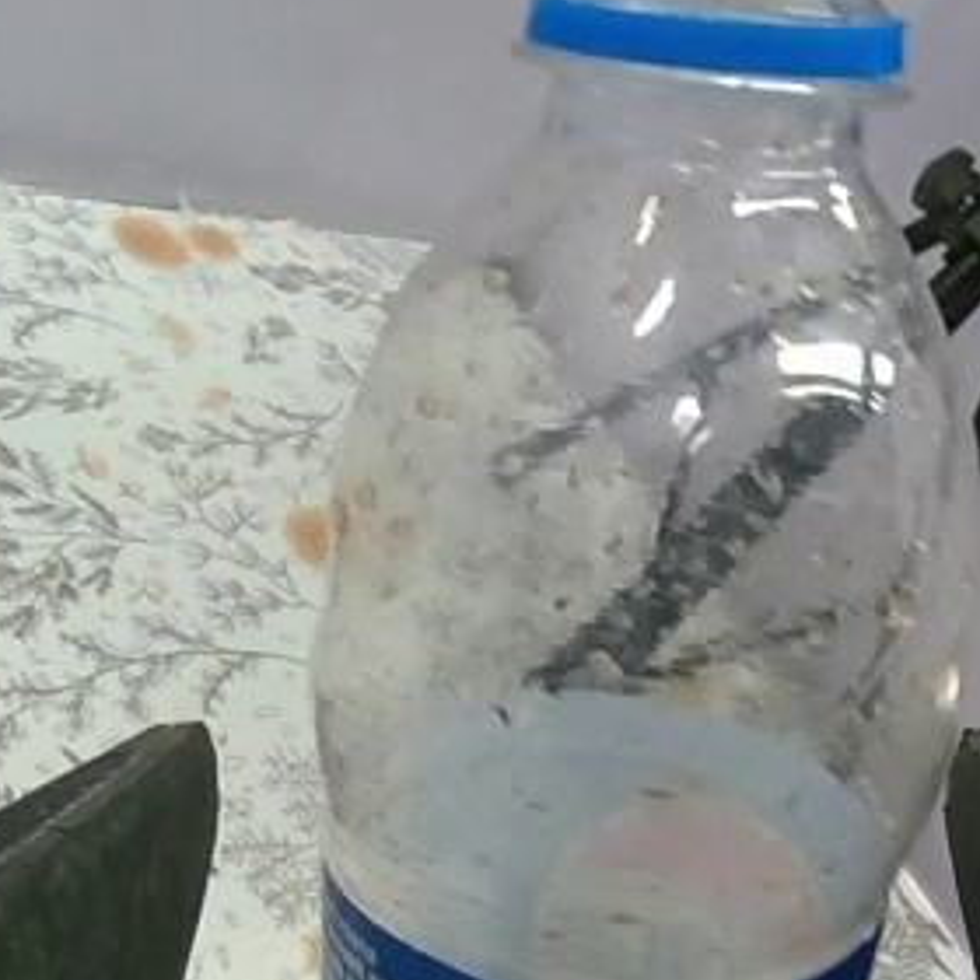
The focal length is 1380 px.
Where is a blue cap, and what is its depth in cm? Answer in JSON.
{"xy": [775, 47], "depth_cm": 10.4}
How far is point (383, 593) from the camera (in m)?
0.12
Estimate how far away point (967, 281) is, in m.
0.49
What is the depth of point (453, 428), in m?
0.11
